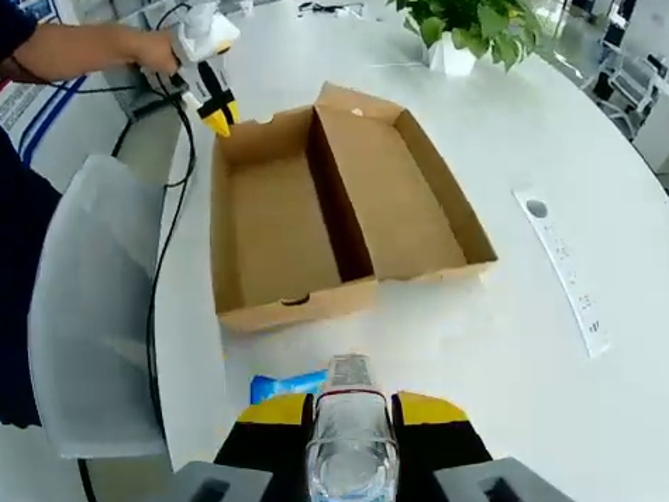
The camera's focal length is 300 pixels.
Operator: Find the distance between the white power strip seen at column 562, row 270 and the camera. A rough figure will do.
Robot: 13 inches.
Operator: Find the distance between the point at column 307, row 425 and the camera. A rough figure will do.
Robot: 3 inches.
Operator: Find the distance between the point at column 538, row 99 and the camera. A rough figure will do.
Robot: 22 inches.
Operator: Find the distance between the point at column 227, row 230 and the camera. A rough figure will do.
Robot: 14 inches.
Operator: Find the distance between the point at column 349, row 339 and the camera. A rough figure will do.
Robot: 13 inches.
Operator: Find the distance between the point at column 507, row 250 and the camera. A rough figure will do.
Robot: 14 inches.
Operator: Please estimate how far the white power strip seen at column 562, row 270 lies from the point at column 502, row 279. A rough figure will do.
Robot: 5 inches.
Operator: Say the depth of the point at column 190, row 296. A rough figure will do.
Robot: 14 inches.
